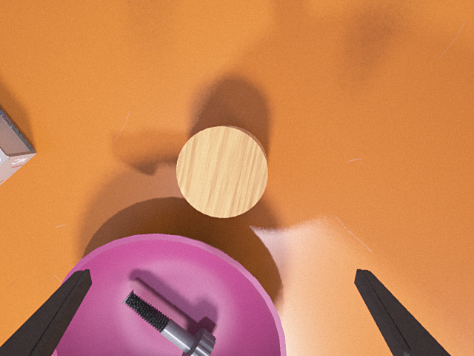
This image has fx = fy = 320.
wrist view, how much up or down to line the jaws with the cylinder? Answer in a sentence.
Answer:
Viewed through the wrist-mounted camera, the cylinder is displaced vertically from the gripper's boresight by 1.8 cm up.
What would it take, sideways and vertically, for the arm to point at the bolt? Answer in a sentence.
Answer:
The alignment correction needed for the bolt in the tool frame is 3.2 cm left and 7.7 cm down.
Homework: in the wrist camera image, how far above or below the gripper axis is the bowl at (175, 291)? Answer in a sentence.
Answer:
To line the gripper up with the bowl in its own frame, it must move 6.5 cm down.
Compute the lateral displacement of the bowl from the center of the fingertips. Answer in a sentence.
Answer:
The left-right offset of the bowl with respect to the end effector is 3.2 cm left.
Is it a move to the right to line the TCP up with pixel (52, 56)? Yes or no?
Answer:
no
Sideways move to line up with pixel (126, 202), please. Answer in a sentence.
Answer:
The left/right displacement of pixel (126, 202) relative to the tool tip is 6.1 cm left.
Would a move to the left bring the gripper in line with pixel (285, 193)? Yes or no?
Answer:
no
